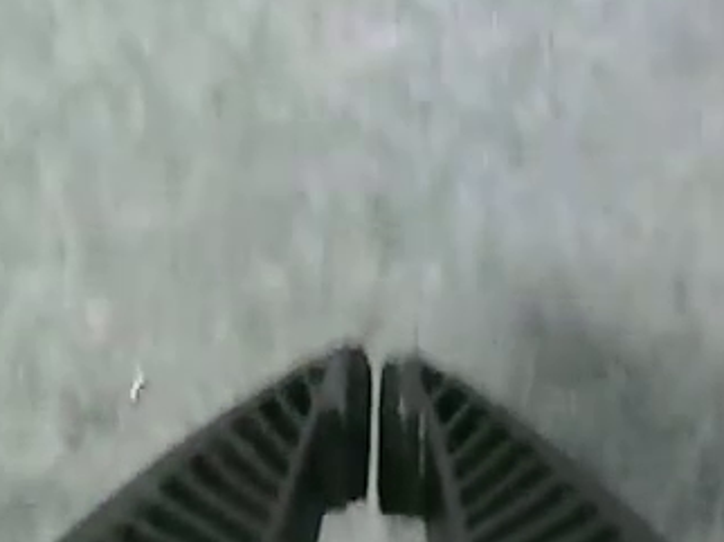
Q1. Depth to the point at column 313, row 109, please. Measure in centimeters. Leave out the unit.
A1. 18.5

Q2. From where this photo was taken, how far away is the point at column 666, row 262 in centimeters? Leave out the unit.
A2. 16.6

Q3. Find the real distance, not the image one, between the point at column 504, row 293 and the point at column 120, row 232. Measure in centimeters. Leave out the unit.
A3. 6.8

